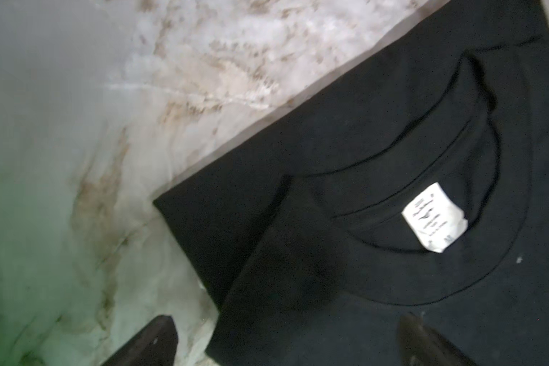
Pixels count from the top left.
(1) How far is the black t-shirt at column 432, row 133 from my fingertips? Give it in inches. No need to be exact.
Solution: 5in.
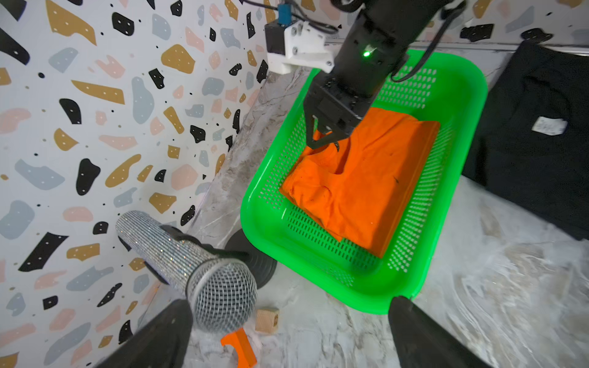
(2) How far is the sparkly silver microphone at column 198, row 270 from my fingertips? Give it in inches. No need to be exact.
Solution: 4in.
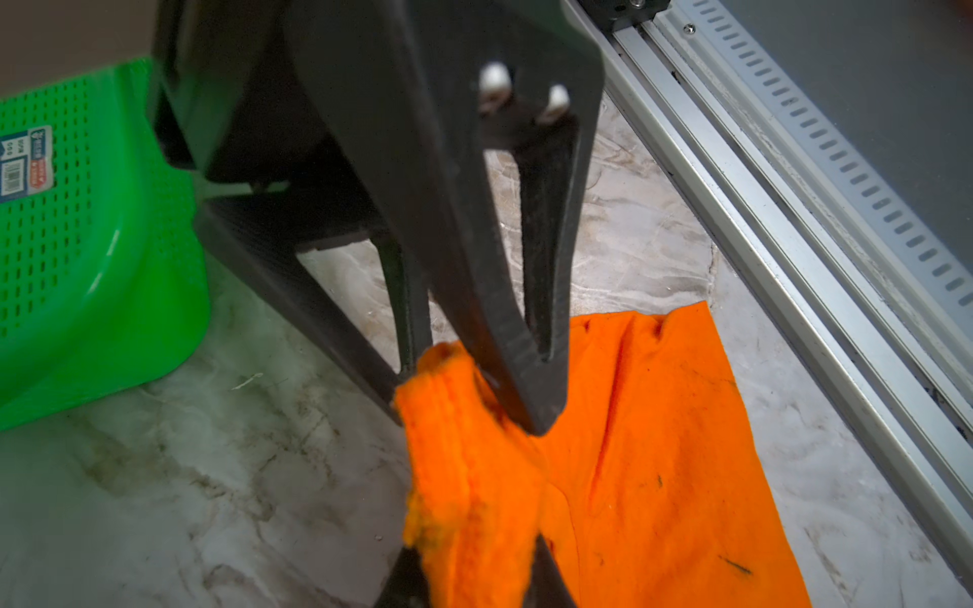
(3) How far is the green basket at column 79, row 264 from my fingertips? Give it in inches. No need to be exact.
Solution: 6in.
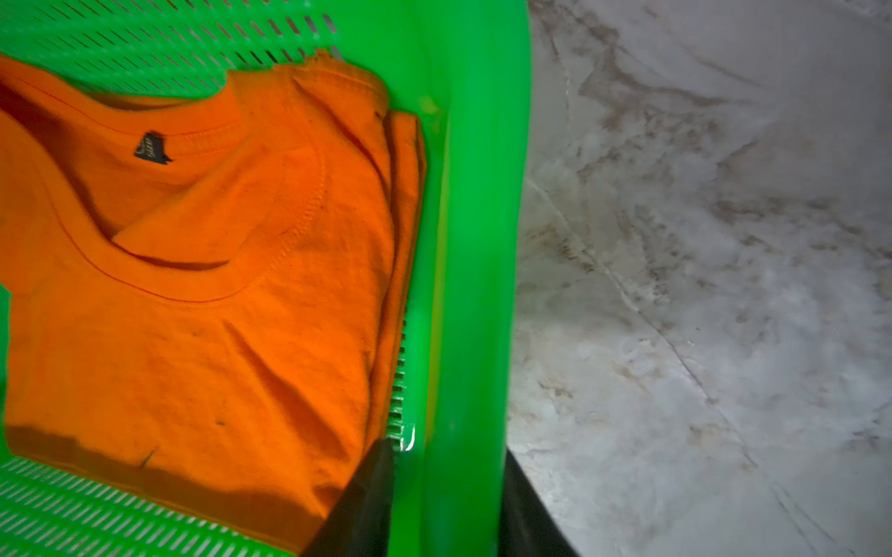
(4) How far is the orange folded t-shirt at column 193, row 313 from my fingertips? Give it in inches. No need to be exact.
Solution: 6in.
